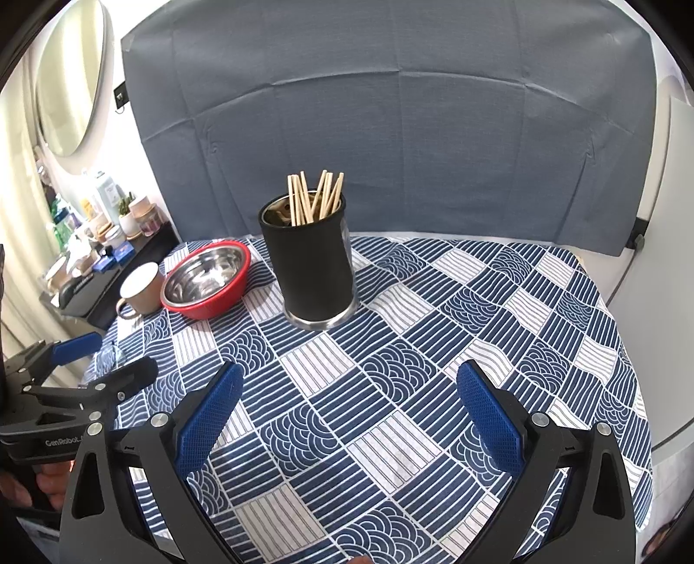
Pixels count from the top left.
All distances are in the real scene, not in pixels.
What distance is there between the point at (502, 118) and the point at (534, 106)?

2.7 inches

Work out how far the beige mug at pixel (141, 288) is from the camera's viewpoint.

15.2 inches

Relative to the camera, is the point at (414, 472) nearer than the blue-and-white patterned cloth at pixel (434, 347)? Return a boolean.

True

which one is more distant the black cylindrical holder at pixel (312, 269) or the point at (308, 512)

The black cylindrical holder at pixel (312, 269)

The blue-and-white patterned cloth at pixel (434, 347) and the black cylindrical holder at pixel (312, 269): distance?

7.2 inches

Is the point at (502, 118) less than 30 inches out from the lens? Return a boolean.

True

